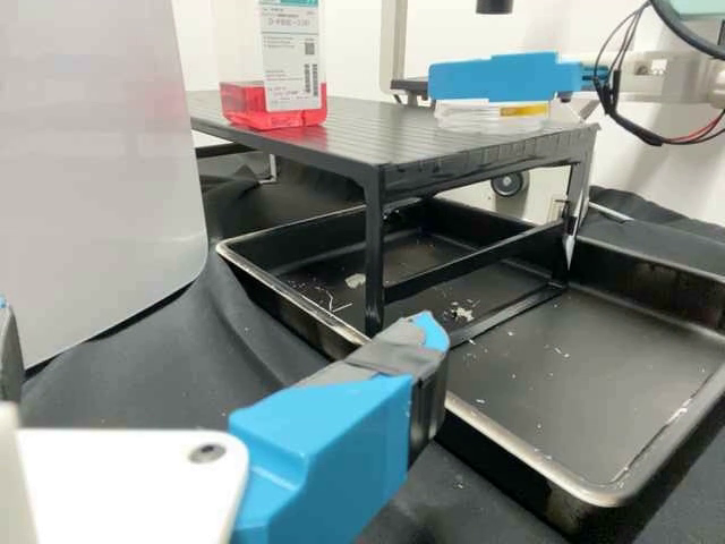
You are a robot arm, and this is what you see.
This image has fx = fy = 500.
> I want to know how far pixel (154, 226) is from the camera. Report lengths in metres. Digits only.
0.432
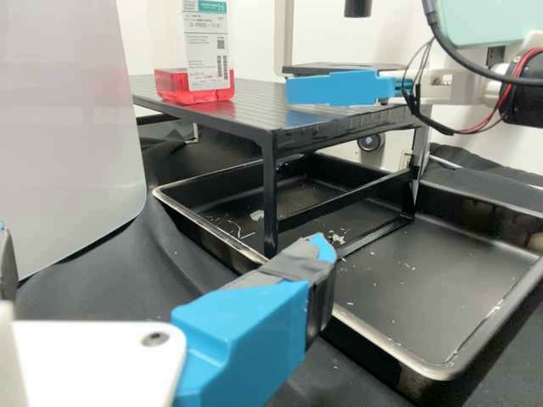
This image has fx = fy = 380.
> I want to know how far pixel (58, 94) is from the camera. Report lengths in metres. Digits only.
0.364
